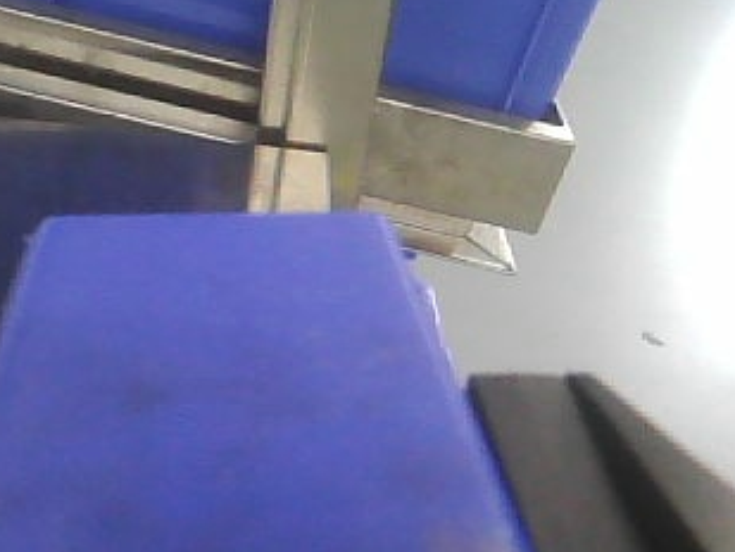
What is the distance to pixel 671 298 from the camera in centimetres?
197.8

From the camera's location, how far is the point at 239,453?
0.291ft

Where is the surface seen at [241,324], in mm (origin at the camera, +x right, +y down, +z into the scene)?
(-11, 4, 104)

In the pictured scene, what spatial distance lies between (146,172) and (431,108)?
0.608 feet

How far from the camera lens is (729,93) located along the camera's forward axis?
2698mm

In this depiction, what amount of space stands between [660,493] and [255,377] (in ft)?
0.103

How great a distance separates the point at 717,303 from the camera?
1982 mm

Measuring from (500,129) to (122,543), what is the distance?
25.49 inches

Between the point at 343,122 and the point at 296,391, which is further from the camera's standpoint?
the point at 343,122

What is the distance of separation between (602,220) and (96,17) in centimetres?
159.1

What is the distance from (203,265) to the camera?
113mm

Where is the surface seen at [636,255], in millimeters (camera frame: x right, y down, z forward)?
(447, -39, 2077)

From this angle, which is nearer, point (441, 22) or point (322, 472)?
point (322, 472)

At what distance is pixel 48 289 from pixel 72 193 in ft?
1.631

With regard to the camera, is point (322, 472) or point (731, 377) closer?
point (322, 472)

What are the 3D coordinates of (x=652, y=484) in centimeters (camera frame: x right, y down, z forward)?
(2.1, 1.5, 9.5)

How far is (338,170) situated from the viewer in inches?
26.43

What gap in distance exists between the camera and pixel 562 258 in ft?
6.687

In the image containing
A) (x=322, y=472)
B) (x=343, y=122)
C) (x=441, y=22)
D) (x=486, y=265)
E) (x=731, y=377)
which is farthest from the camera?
(x=731, y=377)

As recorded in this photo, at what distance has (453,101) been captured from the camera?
2.378 feet

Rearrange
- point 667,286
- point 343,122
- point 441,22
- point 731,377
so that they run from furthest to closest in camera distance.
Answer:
point 667,286, point 731,377, point 441,22, point 343,122

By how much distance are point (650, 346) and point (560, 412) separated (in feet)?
5.918

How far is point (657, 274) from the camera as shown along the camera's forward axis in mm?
2034
